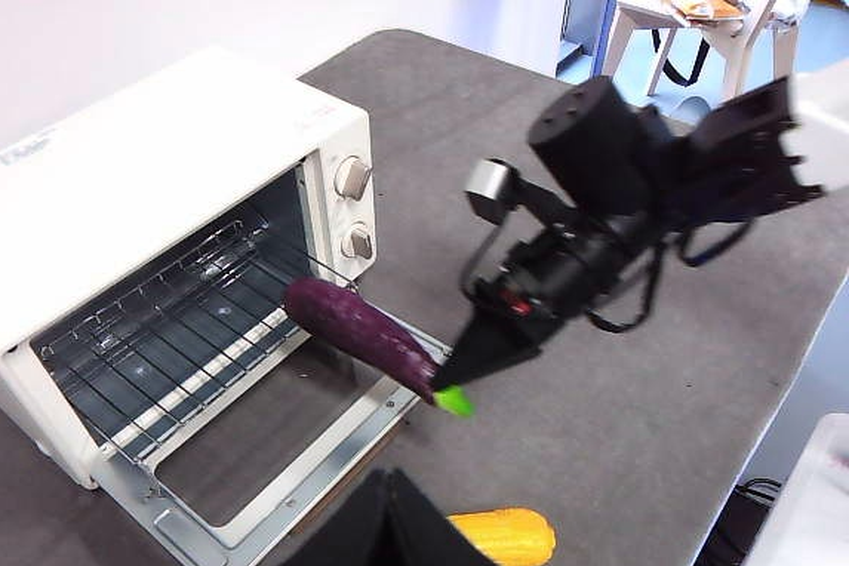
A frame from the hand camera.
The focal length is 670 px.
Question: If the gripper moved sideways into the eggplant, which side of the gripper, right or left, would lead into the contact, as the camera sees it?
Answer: Left.

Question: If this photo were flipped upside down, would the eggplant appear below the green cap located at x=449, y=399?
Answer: Yes.

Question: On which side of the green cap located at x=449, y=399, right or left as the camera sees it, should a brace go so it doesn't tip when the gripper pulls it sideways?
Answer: Left.

